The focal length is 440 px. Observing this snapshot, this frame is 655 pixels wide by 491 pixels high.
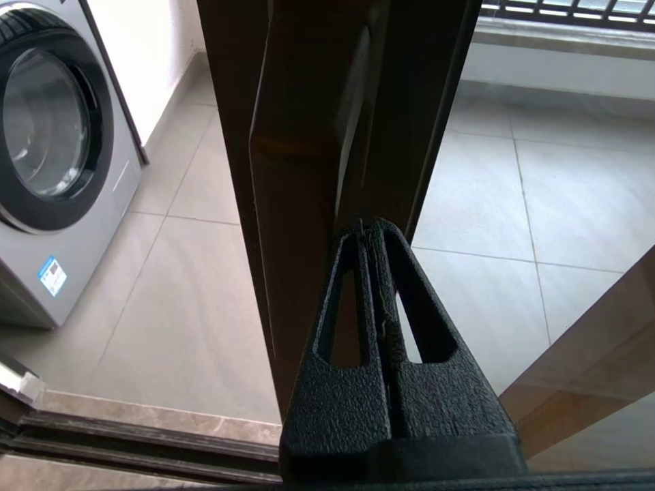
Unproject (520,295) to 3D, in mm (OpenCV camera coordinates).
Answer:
(563, 145, 1289)

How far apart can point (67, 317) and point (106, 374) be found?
217 mm

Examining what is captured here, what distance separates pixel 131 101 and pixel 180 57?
0.427m

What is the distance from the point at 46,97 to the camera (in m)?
0.998

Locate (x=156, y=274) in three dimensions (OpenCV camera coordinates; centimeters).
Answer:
(-50.6, 8.4, 130.1)

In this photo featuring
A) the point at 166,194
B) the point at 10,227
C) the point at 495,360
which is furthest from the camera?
the point at 166,194

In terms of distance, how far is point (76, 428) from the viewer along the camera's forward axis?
102.6 centimetres

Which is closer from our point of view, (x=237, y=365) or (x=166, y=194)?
(x=237, y=365)

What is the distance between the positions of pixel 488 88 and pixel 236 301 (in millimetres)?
1326

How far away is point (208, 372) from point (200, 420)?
119mm

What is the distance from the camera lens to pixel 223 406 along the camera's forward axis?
1.089 metres

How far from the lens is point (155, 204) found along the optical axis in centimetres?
145.5

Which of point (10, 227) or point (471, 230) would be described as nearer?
point (10, 227)

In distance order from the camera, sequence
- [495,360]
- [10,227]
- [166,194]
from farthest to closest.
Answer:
1. [166,194]
2. [495,360]
3. [10,227]

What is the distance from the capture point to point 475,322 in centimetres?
123.5

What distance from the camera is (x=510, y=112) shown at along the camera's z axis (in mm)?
1779

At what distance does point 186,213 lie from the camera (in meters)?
1.435

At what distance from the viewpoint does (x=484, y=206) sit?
58.47 inches

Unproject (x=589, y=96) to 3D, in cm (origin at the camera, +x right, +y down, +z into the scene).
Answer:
(104.9, -59.8, 175.3)

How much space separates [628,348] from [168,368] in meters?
1.062

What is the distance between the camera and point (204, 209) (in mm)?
1445

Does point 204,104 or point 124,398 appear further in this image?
point 204,104

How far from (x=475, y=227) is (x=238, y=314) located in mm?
795
